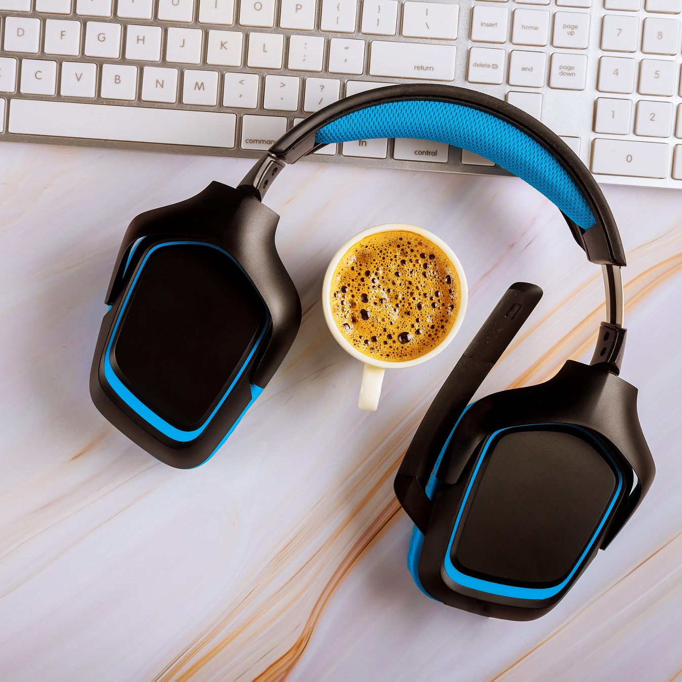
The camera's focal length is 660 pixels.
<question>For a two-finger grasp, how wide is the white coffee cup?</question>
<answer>approx. 6.2 cm</answer>
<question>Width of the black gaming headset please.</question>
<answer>approx. 25.5 cm</answer>
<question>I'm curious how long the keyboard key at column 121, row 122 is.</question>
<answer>approx. 10.7 cm</answer>
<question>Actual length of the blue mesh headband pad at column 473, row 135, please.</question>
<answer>approx. 12.4 cm</answer>
